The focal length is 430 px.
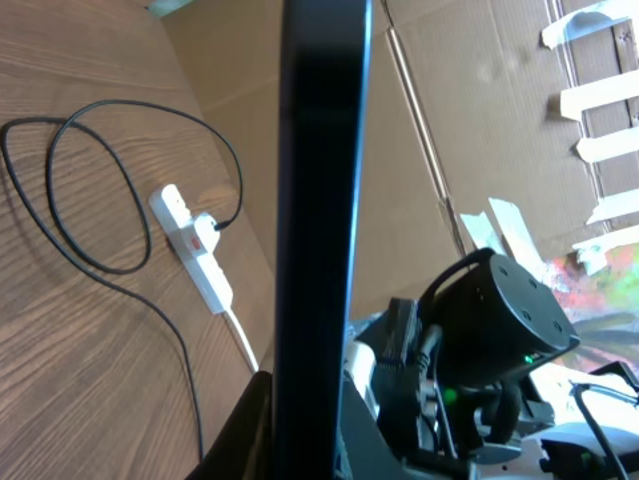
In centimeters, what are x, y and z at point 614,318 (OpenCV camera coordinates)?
(69.7, 18.5, 107.4)

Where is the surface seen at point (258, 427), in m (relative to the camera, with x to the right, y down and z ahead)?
(-0.009, 0.029, 0.066)

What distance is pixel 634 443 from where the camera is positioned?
40.5 centimetres

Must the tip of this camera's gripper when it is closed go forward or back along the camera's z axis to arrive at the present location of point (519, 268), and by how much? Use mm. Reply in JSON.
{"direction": "forward", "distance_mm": 163}

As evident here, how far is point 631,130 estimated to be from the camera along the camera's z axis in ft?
3.089

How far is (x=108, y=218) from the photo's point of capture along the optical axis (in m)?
0.483

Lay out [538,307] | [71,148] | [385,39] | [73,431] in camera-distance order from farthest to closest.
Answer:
[385,39]
[71,148]
[73,431]
[538,307]

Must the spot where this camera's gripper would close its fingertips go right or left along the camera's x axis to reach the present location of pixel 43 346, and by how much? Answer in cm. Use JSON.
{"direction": "left", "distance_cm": 21.7}

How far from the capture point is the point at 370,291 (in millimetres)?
1076

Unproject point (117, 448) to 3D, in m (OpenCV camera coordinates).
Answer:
(-0.183, 0.189, 0.376)

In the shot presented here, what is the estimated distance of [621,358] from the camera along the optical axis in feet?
3.627

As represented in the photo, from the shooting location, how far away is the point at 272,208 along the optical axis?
3.402ft

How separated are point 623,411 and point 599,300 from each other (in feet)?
2.493

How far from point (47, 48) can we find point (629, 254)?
1179 millimetres

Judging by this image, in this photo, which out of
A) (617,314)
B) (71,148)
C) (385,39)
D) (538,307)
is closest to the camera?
(538,307)

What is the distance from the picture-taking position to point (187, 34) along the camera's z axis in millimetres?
930

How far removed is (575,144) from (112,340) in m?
0.966

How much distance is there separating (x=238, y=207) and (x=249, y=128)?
0.606 ft

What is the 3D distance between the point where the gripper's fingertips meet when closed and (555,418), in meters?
0.312

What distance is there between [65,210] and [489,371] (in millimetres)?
403

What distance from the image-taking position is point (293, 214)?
54 millimetres

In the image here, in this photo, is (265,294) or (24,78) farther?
(265,294)

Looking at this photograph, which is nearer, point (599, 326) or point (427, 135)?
point (427, 135)

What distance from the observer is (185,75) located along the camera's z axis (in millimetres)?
952

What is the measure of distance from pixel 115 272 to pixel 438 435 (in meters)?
0.369

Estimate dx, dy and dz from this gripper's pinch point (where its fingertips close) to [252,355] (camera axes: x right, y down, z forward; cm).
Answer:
(-10.9, 16.6, 64.9)
